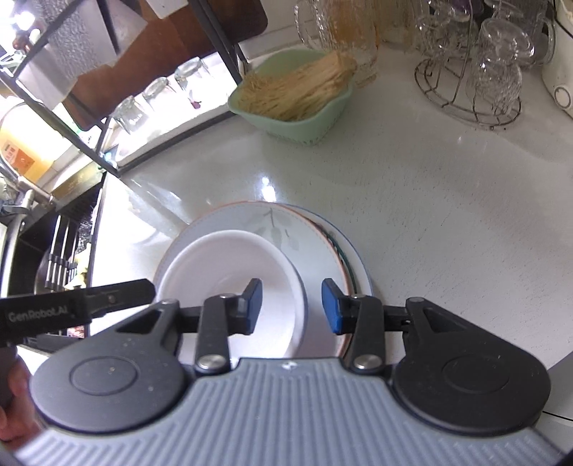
<question>Depth estimate for pixel (430, 419), please. Use centimetres.</question>
<answer>around 3.5 cm</answer>
<question>Is pixel (488, 297) located more distant from the camera compared to pixel (127, 135)?</question>
<answer>nope</answer>
<question>Identify the one closer to the camera: pixel (299, 214) or pixel (387, 175).</question>
<answer>pixel (299, 214)</answer>
<question>What depth would a depth sensor at the camera report for pixel (206, 125)? Use centimetres.</question>
<answer>around 38.2 cm</answer>
<question>How far off is pixel (488, 297) from pixel (299, 214)? Use centimetres.</question>
<answer>around 19.3 cm</answer>
<question>How far from the camera would you say pixel (391, 188) is? Use centimetres.</question>
<answer>around 26.1 cm</answer>
